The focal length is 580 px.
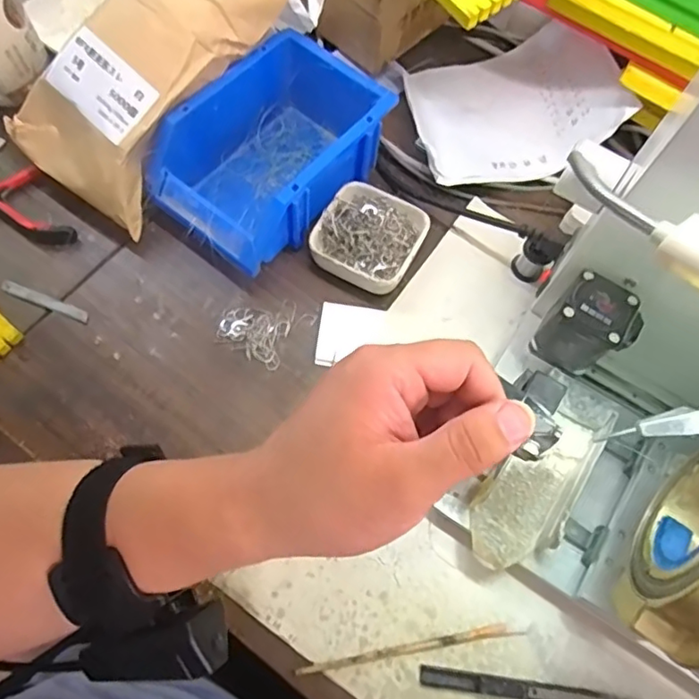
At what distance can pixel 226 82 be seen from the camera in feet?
1.518

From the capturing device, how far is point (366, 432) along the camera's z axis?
23.3 cm

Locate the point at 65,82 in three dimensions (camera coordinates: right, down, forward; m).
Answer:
(-0.214, -0.201, 0.438)

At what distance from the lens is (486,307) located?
0.476 meters

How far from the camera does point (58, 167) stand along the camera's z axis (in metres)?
0.477

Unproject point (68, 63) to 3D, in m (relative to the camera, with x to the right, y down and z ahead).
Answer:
(-0.211, -0.215, 0.437)

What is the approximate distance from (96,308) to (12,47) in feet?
0.781

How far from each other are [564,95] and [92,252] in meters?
0.443

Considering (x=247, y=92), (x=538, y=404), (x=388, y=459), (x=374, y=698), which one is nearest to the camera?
(x=388, y=459)

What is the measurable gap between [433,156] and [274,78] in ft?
0.504

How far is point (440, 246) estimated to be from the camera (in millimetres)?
504

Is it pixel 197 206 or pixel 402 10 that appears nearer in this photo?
pixel 197 206

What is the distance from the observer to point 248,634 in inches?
14.91

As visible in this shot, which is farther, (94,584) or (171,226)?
(171,226)

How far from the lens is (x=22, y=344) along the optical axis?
1.470 ft

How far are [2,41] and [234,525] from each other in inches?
18.65

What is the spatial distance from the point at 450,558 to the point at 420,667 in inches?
2.80

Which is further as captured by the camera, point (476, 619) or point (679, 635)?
point (476, 619)

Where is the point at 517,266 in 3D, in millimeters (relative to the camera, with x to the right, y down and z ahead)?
(143, -71, 497)

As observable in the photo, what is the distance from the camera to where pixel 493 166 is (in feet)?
1.728

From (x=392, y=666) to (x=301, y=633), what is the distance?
0.062 m

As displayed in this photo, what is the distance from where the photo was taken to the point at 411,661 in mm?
378

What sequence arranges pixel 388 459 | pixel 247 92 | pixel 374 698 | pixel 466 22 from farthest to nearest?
1. pixel 247 92
2. pixel 466 22
3. pixel 374 698
4. pixel 388 459
